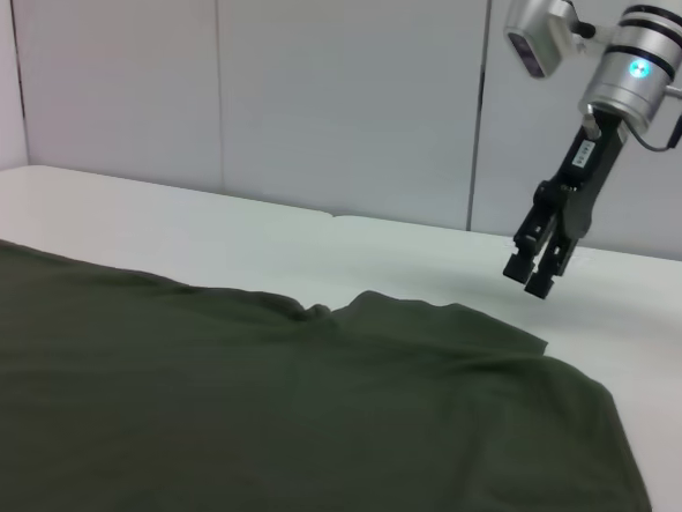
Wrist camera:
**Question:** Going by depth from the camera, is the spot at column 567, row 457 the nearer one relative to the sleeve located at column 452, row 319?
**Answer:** Yes

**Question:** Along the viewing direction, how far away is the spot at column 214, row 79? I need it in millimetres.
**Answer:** Around 961 mm.

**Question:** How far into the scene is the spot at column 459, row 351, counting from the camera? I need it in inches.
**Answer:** The depth is 21.0 in.

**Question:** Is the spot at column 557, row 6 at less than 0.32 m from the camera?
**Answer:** No

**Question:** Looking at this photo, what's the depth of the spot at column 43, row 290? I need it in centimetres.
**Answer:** Looks like 63.9 cm.

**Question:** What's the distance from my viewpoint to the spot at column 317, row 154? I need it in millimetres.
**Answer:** 933 mm.

